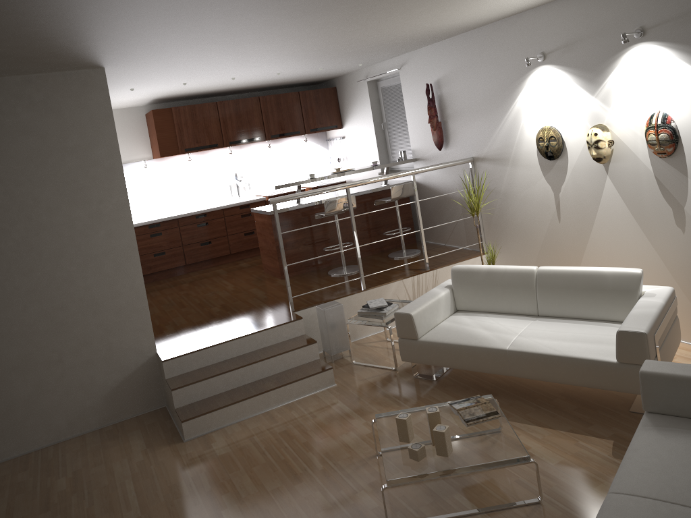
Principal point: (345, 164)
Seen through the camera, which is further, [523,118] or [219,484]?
[523,118]

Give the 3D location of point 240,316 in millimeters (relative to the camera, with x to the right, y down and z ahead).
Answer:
(-974, 1413, 5484)

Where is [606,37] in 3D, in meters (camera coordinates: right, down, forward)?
(2.05, -1.00, 4.63)

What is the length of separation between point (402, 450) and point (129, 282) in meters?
2.66

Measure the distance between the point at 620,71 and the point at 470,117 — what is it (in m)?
1.88

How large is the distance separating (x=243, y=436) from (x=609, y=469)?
2.36 metres

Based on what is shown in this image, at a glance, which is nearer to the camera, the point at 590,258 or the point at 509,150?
the point at 590,258

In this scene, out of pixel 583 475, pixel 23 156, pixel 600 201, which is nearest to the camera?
pixel 583 475

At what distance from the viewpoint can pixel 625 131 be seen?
4.63m

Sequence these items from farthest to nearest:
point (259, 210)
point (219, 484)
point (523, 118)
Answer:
point (259, 210) → point (523, 118) → point (219, 484)

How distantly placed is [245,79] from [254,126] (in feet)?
4.16

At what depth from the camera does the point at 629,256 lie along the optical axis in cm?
479

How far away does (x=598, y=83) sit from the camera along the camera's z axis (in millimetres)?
4774

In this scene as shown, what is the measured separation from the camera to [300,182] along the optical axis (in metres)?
6.63

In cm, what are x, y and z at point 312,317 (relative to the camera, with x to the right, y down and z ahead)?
(-30, 141, 547)

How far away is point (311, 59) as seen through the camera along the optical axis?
247 inches

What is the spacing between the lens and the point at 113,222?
472cm

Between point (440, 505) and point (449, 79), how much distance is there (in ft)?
14.4

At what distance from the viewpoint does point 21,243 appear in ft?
14.5

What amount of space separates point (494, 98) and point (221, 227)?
4160 millimetres

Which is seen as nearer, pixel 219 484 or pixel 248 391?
pixel 219 484

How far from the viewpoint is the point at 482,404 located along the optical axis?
11.3ft

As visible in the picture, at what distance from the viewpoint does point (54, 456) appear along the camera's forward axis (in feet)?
14.1
